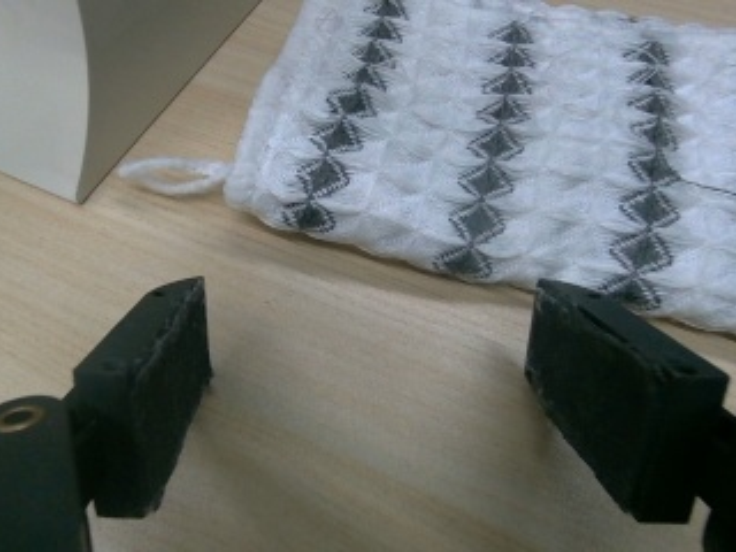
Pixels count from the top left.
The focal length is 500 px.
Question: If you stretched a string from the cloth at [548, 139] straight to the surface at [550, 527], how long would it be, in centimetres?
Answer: 8.5 centimetres.

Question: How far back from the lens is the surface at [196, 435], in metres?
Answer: 0.098 metres.

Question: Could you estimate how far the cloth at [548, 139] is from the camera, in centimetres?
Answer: 12.4 centimetres.

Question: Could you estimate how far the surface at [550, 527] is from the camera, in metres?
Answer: 0.095 metres.

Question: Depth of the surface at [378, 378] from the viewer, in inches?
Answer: 4.2 inches.

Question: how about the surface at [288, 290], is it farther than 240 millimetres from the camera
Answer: No.

